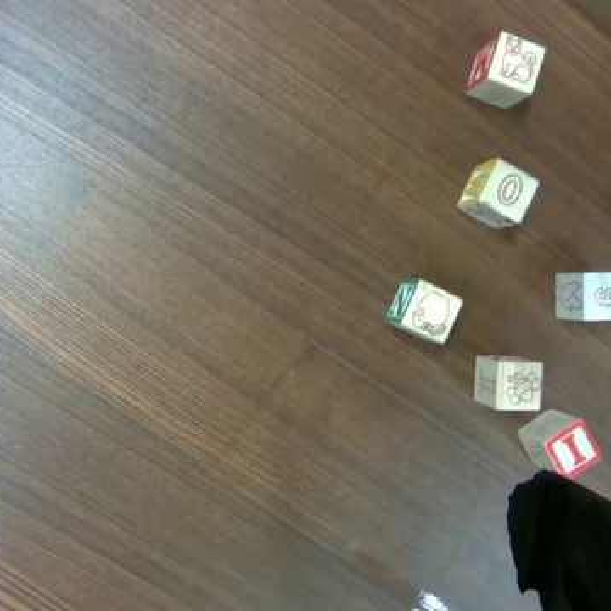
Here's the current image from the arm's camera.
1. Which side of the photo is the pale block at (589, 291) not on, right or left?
left
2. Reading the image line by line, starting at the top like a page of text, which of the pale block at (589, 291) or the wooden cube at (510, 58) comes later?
the pale block
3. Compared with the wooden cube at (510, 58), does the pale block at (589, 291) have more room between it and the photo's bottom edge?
no
